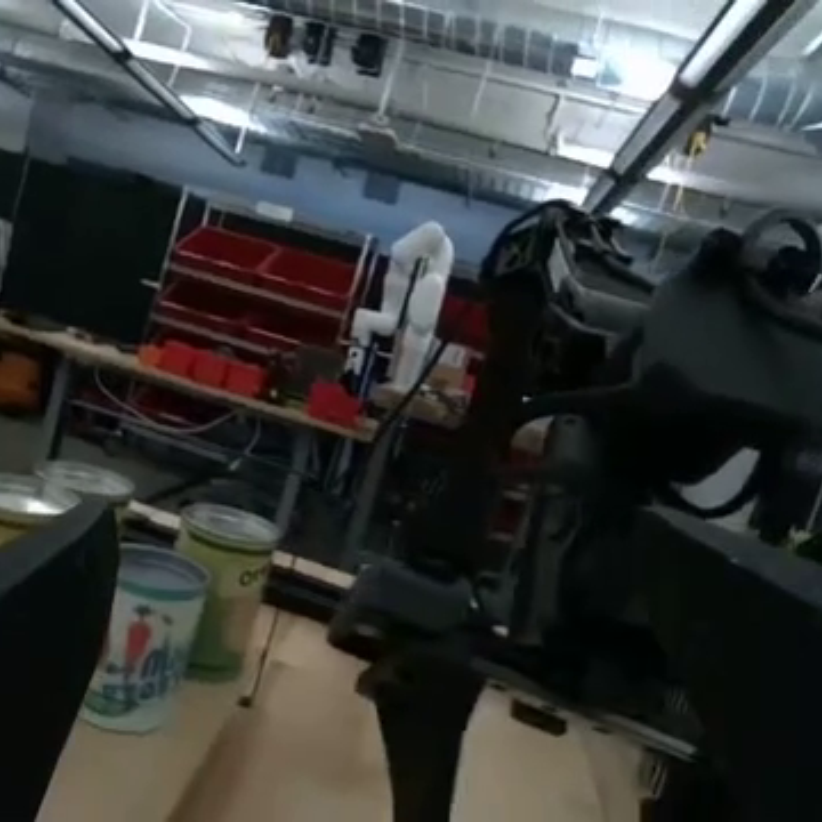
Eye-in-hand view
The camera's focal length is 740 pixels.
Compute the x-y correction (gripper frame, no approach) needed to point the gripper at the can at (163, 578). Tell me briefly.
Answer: It's 10.1 cm to the left and 16.7 cm down.
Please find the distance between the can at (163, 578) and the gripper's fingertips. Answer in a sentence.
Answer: The distance separating the can at (163, 578) from the fingertips is 32.1 cm.
